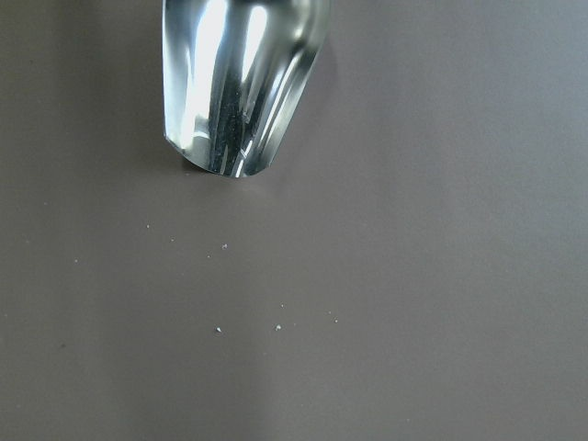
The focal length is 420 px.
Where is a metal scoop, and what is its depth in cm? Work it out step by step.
Location: (240, 55)
Endpoints: (163, 88), (302, 88)
Apparent span = 302 - 163 = 139 px
True span ≈ 8.3 cm
Distance = focal length × true span / apparent span = 420 × 8.3 / 139 = 25.1 cm
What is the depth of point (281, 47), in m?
0.259
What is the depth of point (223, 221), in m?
0.283
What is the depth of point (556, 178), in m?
0.273
